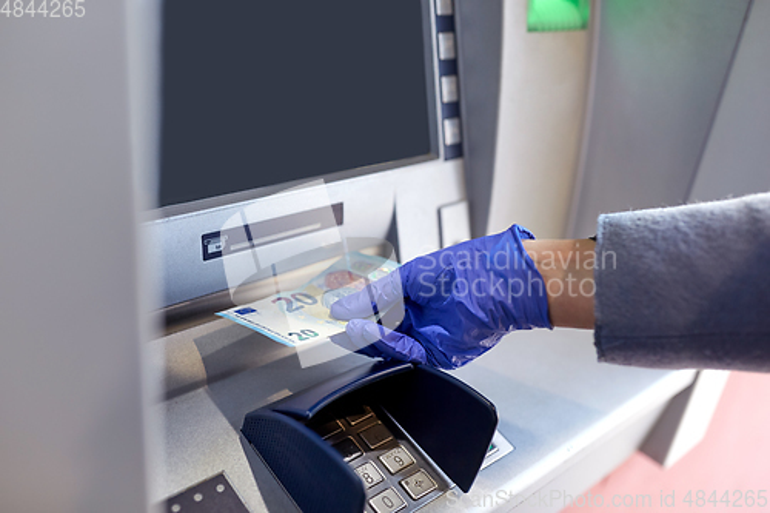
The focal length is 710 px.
Operator: distance from the 20 euro banknote at (311, 302) to the cash dispenser slot at (268, 231)? (Unit: cm) Number only.
Robot: 6.2
Operator: Depth of the spot at pixel (473, 103) from the viewer? (Unit: cm) Number only.
Robot: 65.0
Operator: camera to the spot at pixel (281, 37) distance pls
(Unit: cm) Number only.
Robot: 52.3
Operator: Say which is more distant from the camera: the spot at pixel (626, 256) or the 20 euro banknote at (311, 302).
Robot: 20 euro banknote at (311, 302)
